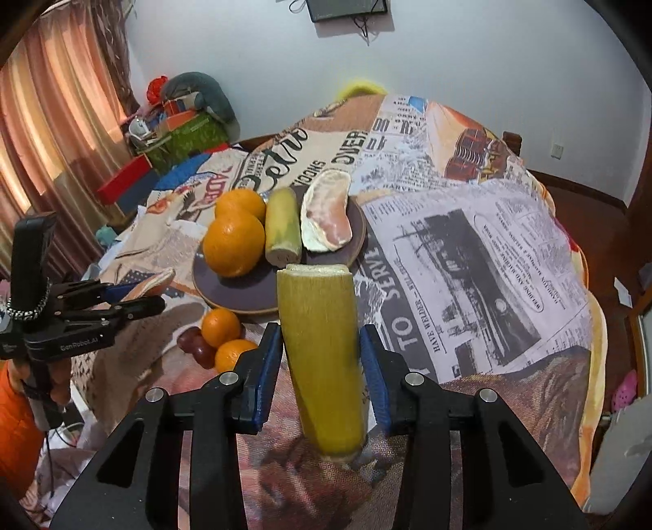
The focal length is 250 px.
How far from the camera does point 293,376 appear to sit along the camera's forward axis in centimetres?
11.4

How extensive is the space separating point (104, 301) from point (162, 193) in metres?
0.877

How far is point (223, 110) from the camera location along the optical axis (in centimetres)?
133.6

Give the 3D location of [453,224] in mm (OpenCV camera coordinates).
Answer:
(145, -50, 241)

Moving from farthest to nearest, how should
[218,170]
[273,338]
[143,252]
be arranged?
[218,170] > [143,252] > [273,338]

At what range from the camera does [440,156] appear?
1.159 ft

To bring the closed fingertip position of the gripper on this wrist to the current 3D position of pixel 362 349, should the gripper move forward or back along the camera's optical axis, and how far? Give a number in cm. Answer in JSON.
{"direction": "back", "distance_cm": 2.2}

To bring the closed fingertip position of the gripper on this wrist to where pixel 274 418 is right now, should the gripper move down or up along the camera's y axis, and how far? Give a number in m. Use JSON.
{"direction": "down", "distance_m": 0.063}

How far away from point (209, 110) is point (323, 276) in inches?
69.87

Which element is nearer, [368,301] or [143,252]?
[368,301]

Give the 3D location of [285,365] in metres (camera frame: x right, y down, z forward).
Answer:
(-0.025, 0.070, 0.178)

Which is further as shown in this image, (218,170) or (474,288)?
(218,170)

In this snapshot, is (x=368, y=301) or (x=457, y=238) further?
(x=457, y=238)

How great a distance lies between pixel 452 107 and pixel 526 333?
1.404m

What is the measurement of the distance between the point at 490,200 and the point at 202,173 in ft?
3.315

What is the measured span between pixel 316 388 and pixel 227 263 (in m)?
0.151

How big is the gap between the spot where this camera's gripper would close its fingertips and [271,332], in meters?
0.032

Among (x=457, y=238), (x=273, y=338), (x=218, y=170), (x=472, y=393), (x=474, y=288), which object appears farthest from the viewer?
(x=218, y=170)

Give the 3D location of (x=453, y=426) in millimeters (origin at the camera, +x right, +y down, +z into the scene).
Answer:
(43, 50, 61)

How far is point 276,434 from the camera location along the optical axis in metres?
0.137

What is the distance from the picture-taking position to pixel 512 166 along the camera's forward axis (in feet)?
1.125

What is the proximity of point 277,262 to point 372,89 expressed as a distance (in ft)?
4.419

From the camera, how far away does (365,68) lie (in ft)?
3.353

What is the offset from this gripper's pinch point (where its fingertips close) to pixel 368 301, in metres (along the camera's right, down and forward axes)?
(0.038, -0.012, 0.068)

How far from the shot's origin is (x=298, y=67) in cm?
110.4

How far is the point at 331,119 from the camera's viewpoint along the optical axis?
503 millimetres

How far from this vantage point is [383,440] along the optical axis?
0.420 ft
